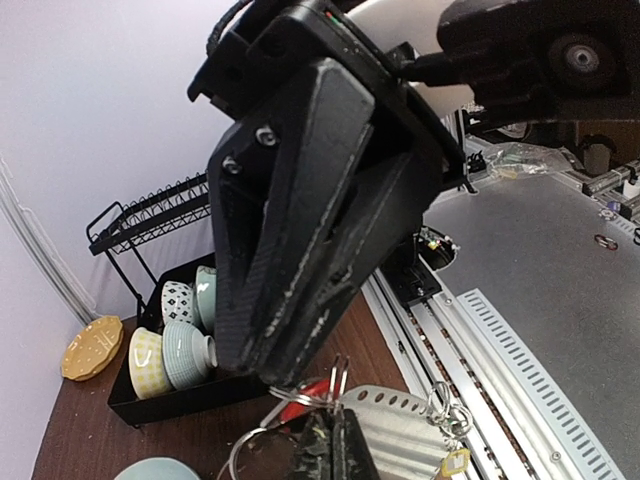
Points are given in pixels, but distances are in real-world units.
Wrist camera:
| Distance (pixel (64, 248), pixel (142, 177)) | 0.294 m |
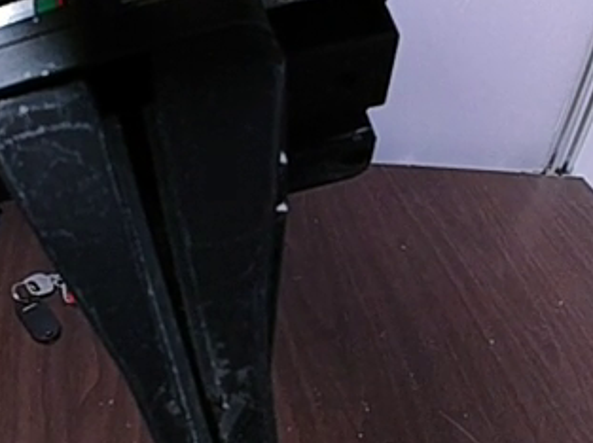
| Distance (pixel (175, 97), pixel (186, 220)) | 0.018 m |
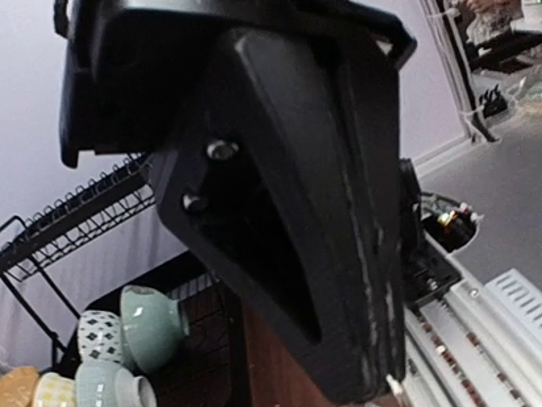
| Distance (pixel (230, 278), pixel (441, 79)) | 0.672 m |
